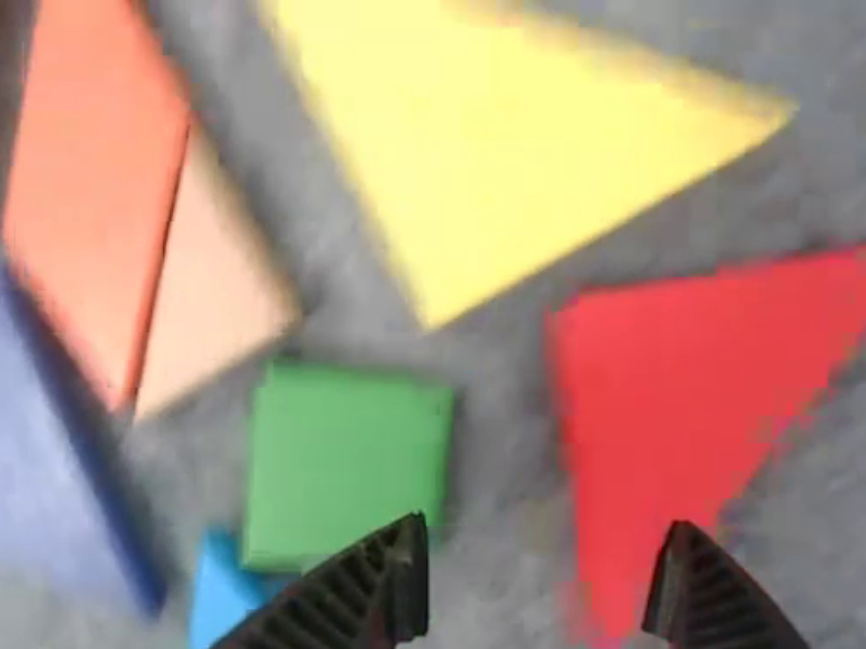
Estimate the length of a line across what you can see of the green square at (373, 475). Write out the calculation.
Real size ≈ 3.6 cm
Opposite edges: (247, 463), (446, 482)
Size in pixels = √((446 − 247)² + (482 − 463)²) = 200 px
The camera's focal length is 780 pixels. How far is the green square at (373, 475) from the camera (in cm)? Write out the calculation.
Distance = focal length × real size ÷ size in pixels = 780 × 3.6 ÷ 200 = 14.0 cm
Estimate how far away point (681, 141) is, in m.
0.14
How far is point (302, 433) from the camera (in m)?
0.14
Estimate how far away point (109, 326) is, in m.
0.14
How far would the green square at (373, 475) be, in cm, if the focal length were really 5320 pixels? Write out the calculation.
Distance = focal length × real size ÷ size in pixels = 5320 × 3.6 ÷ 200 = 95.8 cm
